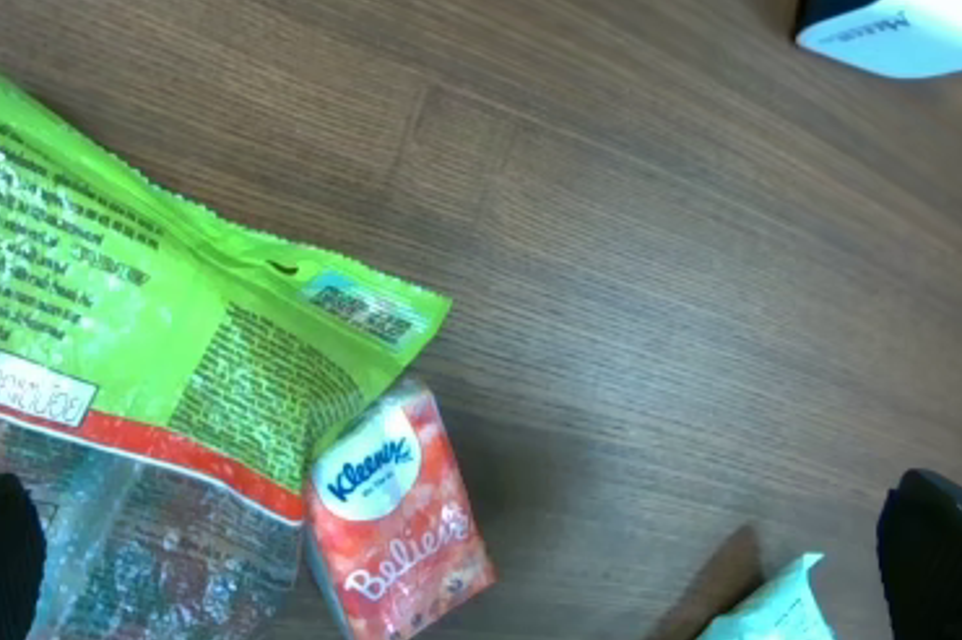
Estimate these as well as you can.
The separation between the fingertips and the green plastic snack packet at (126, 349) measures 141mm.
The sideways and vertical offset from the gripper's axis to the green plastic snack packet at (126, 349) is 83mm left and 48mm down.
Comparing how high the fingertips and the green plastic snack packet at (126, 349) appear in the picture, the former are lower.
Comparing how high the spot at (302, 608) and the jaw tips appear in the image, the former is lower.
